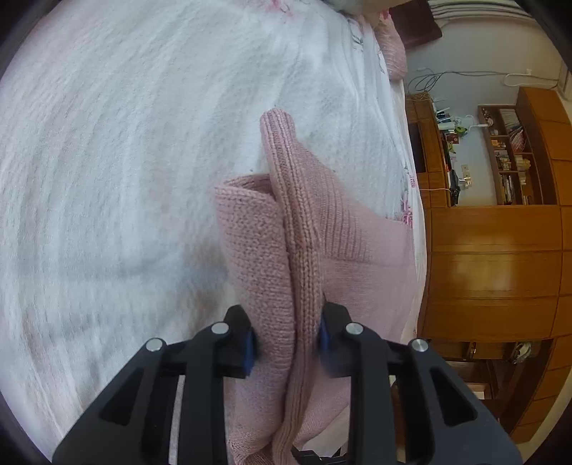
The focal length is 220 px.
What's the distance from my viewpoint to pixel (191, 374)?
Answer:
From the lens, pixel (191, 374) is about 5.3 centimetres away.
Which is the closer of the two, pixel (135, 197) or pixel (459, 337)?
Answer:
Between pixel (135, 197) and pixel (459, 337), the one closer to the camera is pixel (135, 197).
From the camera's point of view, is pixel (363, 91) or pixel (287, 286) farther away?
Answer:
In this photo, of pixel (287, 286) and pixel (363, 91), the more distant one is pixel (363, 91).
